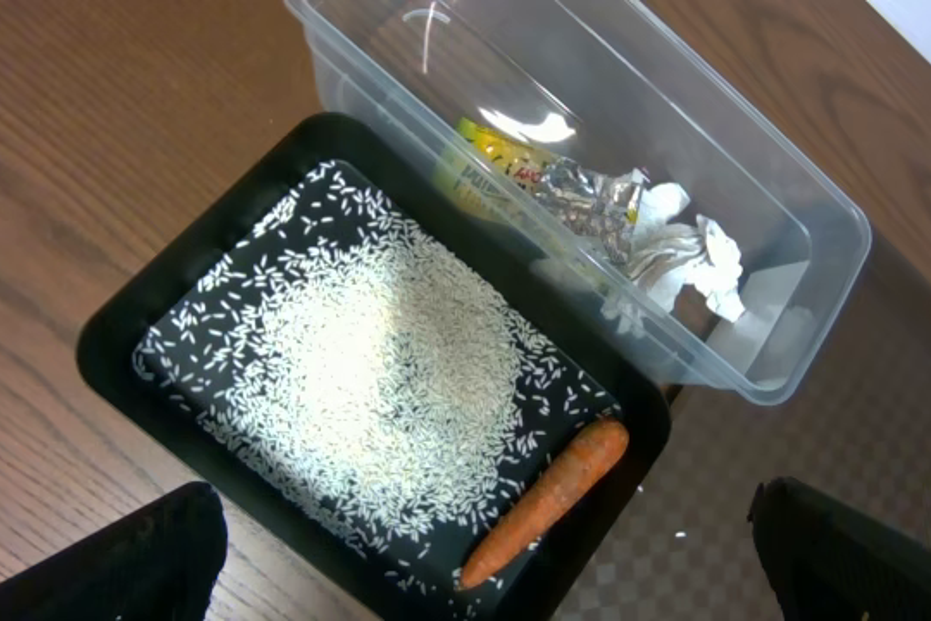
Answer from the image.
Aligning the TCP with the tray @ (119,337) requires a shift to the left.
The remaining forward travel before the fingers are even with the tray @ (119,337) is 17.8 cm.
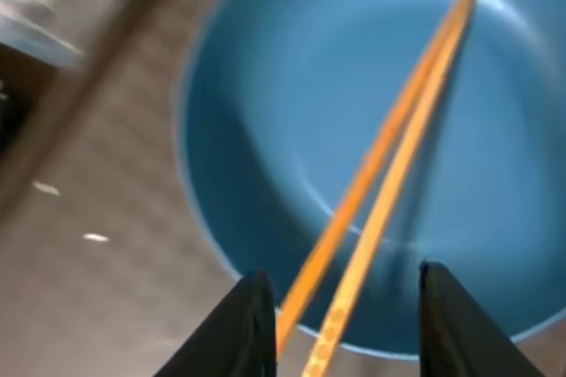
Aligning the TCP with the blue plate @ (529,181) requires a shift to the right.
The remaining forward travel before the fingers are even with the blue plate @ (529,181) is 15.4 cm.
